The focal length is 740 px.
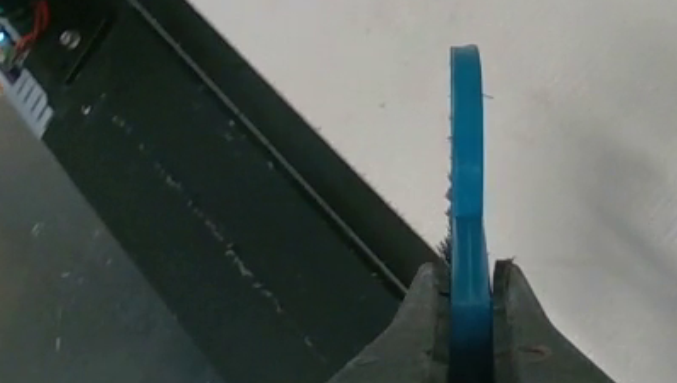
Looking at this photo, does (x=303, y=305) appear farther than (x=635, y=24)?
Yes

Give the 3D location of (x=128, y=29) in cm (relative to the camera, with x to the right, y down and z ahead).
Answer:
(-15.2, -12.1, 57.8)

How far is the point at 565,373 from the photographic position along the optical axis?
0.084 meters

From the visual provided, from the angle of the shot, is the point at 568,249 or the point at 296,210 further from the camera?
the point at 296,210

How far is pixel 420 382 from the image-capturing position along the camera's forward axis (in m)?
0.085

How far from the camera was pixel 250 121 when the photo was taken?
1.674 feet

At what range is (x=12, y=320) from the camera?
0.618m

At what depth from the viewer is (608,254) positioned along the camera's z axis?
366mm

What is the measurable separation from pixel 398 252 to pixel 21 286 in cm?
32.9

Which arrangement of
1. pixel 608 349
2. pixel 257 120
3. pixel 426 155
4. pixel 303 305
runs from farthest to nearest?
pixel 257 120 > pixel 303 305 > pixel 426 155 > pixel 608 349

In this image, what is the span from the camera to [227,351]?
0.503 meters

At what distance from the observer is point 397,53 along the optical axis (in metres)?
0.447

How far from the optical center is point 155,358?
536 mm

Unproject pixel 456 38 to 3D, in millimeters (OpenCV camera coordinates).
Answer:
(70, -91, 425)

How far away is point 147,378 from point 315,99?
0.758ft

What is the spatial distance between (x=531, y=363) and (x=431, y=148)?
34.6cm

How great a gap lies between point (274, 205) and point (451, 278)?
37.4cm

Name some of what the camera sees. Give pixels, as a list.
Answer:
- brush [466, 155]
